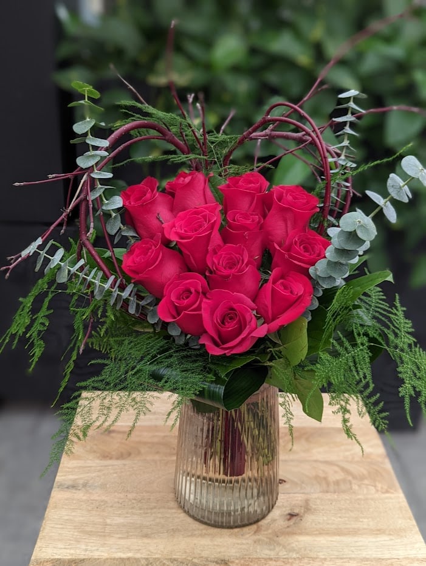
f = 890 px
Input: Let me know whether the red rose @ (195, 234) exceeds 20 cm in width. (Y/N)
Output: N.
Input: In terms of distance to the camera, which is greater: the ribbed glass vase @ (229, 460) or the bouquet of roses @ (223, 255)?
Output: I think the ribbed glass vase.
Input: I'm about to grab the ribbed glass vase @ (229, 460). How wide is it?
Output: About 14.0 cm.
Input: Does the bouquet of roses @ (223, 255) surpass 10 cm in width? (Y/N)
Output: Y.
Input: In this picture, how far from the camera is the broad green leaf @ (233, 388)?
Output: The camera is 107.4 cm from the broad green leaf @ (233, 388).
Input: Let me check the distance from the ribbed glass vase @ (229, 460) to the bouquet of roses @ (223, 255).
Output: approx 31.4 cm
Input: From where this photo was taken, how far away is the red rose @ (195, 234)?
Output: Looks like 101.1 cm.
